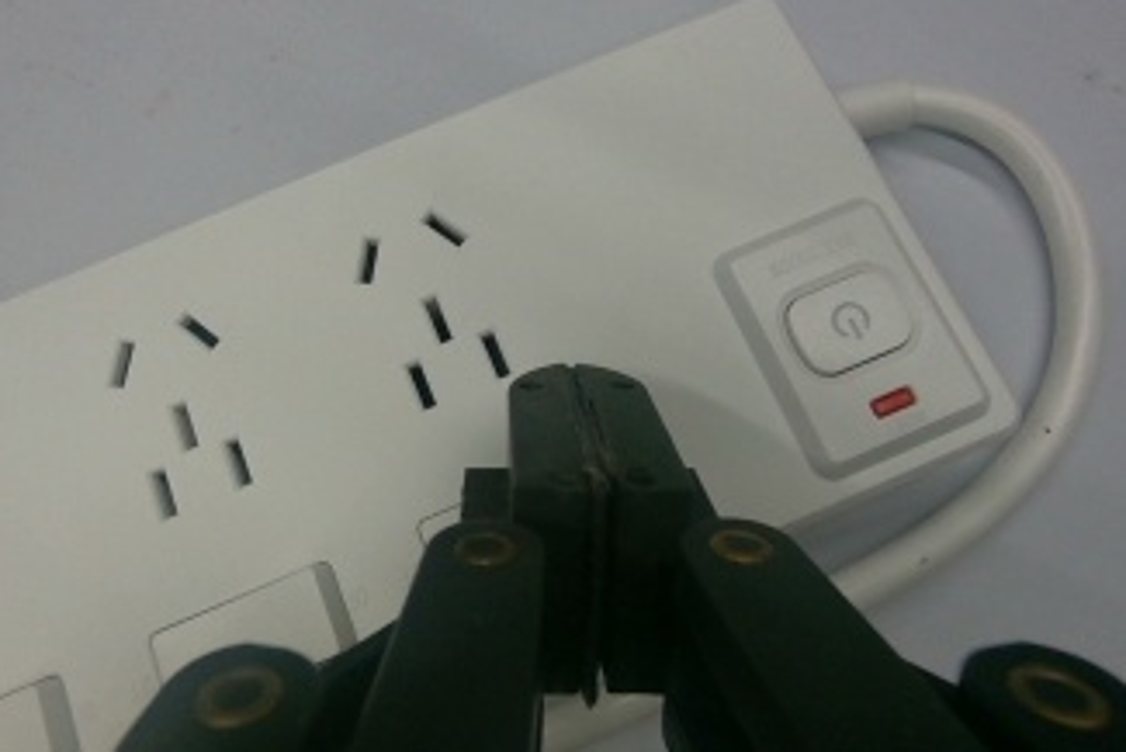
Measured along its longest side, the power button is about 1.8 centimetres.
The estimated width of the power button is 1.3 centimetres.
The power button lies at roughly 11.4 centimetres from the camera.
